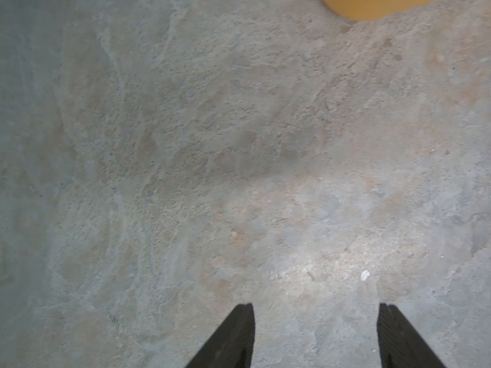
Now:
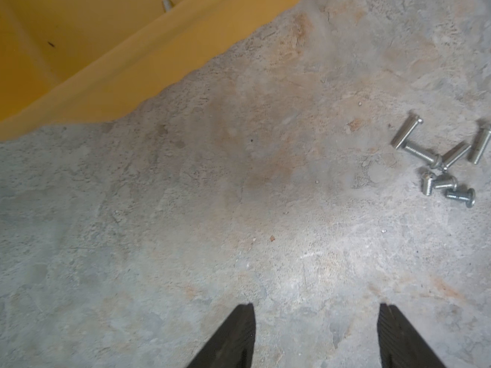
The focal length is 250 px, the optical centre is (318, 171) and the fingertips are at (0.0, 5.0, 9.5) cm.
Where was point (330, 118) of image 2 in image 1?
out of view
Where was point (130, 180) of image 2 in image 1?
[349, 77]
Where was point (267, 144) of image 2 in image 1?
[463, 74]
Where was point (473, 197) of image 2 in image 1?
out of view
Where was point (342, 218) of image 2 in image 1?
out of view
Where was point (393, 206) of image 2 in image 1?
out of view
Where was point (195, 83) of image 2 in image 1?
[423, 12]
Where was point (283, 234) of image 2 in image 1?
[457, 150]
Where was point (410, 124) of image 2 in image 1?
out of view
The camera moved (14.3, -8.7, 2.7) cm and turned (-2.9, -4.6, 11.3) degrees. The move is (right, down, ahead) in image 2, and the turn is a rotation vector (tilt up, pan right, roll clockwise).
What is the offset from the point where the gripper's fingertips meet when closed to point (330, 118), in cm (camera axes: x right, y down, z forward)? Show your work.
In image 1: out of view, so can't triangulate
Estimated depth ~ 15.1 cm
Right of the camera ~ 0.7 cm
Down from the camera ~ -3.0 cm
Offset = (right, down, depth) - fingertips = (0.7, -3.0, 15.1) - (0.0, 5.0, 9.5) = (0.7, -8.0, 5.6) cm
Would closing now pinch that exact spot? no
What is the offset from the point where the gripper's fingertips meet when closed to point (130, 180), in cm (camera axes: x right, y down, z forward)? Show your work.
In image 1: (349, 77)
Lens distortion: small
Without the rotation = (349, 77) rotated by (2.9, 4.6, -11.3) degrees = (349, 55)
Disparity in x = 349 - 130 = 219 px
Pixels from centre = 349 - 318 = 31 px
Depth = (focal length * move right - pixels from centre * move ahead) / disparity = (250 * 14.3 - 31 * 2.7) / 219 = (3575 - 83.7) / 219 = 3491.3 / 219 = 15.9 cm
Right of the camera = (x - centre x) * depth / focal length = (130 - 318) * 15.9 / 250 = -12.0 cm
Down from the camera = (y - centre y) * depth / focal length = (180 - 171) * 15.9 / 250 = 0.6 cm
Offset = (right, down, depth) - fingertips = (-12.0, 0.6, 15.9) - (0.0, 5.0, 9.5) = (-12.0, -4.4, 6.4) cm
Would closing now pinch that exact spot? no
